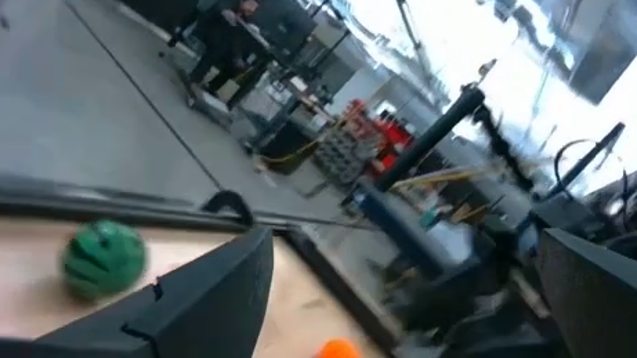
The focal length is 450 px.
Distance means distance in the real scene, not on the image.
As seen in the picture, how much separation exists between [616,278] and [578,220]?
327 mm

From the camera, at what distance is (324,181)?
4.375m

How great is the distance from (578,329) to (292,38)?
14.159 ft

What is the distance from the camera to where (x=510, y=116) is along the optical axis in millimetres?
4036

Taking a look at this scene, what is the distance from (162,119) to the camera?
9.908 feet

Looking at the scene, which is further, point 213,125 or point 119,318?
point 213,125

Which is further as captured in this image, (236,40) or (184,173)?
(236,40)

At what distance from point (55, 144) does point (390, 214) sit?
63.97 inches

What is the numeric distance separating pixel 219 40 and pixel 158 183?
2106 millimetres

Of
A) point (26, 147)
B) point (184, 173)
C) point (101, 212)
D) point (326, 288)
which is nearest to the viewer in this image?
point (101, 212)

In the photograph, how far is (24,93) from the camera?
217.9cm

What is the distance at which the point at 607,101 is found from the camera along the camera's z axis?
3.549 metres

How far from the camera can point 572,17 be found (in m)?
3.289

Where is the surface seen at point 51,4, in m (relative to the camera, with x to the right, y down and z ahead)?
(-1.834, -1.210, 3.265)

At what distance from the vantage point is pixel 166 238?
517 mm

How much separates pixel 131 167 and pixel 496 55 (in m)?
3.227

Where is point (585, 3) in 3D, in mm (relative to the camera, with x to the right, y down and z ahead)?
(2006, -1322, 3119)

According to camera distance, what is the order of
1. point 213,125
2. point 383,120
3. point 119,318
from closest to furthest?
point 119,318, point 213,125, point 383,120

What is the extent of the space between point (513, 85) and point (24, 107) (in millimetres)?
3656

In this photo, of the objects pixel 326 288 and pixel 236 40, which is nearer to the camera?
pixel 326 288

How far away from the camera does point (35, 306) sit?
11.67 inches

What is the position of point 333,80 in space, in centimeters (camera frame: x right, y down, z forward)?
(15.6, -93.5, 425.4)

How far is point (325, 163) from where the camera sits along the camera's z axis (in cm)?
405.7
